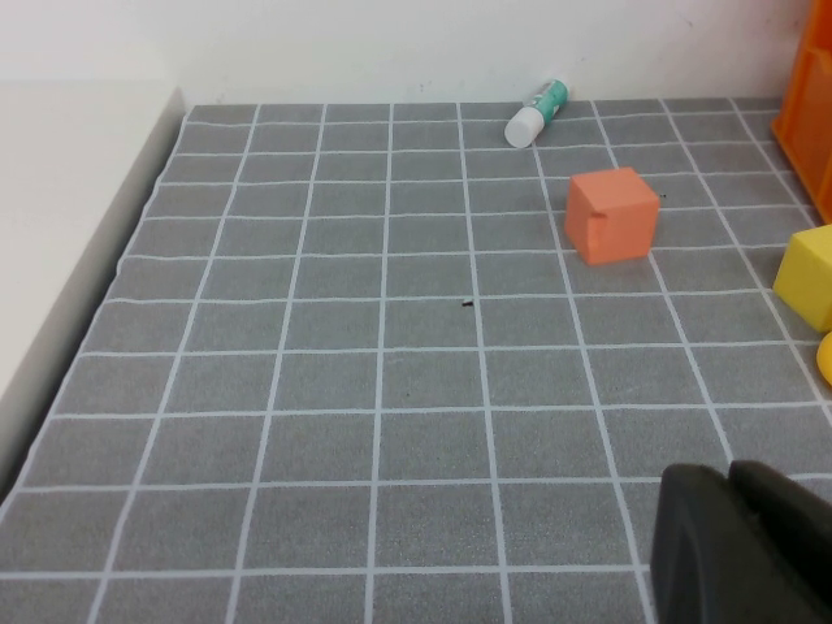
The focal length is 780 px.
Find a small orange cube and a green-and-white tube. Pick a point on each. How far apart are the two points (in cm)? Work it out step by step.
Small orange cube: at (612, 216), depth ≈ 41.7 cm
Green-and-white tube: at (536, 115), depth ≈ 52.7 cm
Difference in the image plane ≈ 8.6 cm
Depth difference = 52.7 - 41.7 = 11.0 cm
Straight-line distance = √(difference in the image plane² + depth difference²) = √(8.6² + 11.0²) = 14.0 cm
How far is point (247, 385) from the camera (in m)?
0.368
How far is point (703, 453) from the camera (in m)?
0.333
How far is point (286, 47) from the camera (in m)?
0.563
